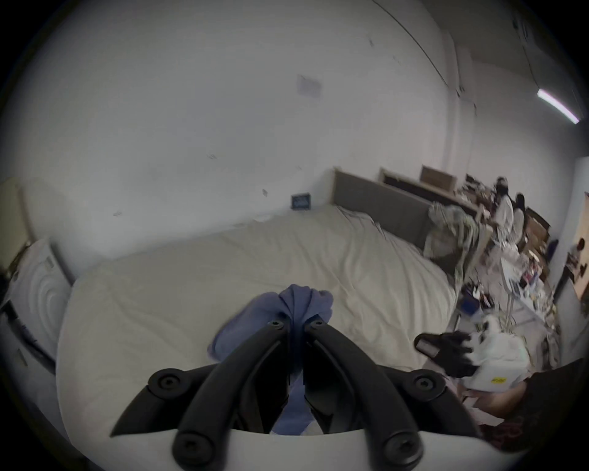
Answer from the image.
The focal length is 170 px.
Q: Between the spot at pixel (361, 124) and the spot at pixel (368, 311), which is nearer the lens? Use a full sentence.
A: In the depth comparison of the spot at pixel (368, 311) and the spot at pixel (361, 124), the closer one is the spot at pixel (368, 311).
Q: camera distance: the spot at pixel (420, 264) less than the spot at pixel (348, 121)? (yes/no)
A: Yes.
Q: So how far away from us is the spot at pixel (302, 214) in this picture, in centimeters? Round it. Use a full sentence.
A: Seen from the camera, the spot at pixel (302, 214) lies at a depth of 126 cm.
Q: How far away does the spot at pixel (343, 255) sit from the point where this was shot, in centimeters? Round it. Use a full sentence.
A: Looking through the camera, the spot at pixel (343, 255) is about 84 cm away.
